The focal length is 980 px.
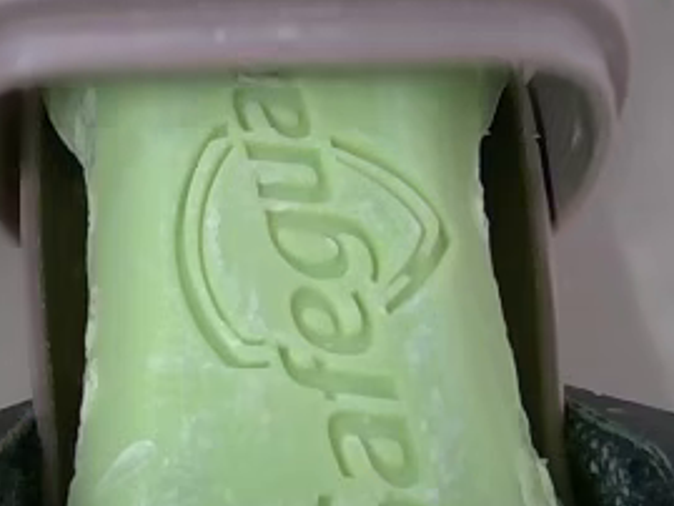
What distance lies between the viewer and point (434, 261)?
0.080 meters

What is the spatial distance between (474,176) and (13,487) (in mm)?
47

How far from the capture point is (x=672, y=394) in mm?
125

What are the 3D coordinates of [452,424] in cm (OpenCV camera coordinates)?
(0.9, 1.3, 7.5)

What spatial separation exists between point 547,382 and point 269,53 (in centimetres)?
3.8

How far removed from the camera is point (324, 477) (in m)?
0.072

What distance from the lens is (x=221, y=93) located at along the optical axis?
0.264ft

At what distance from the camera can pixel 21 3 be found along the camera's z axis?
79 millimetres

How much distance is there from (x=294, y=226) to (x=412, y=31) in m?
0.018

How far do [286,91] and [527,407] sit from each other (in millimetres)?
36

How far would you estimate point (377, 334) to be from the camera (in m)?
0.077

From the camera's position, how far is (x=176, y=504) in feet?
0.231

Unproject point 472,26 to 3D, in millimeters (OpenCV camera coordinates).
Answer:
(10, -18, 82)

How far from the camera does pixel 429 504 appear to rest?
7.2cm

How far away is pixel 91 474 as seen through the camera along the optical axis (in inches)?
2.87

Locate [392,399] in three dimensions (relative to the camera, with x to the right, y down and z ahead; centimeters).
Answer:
(0.4, 1.1, 7.5)

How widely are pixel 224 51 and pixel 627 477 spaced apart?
4.7cm
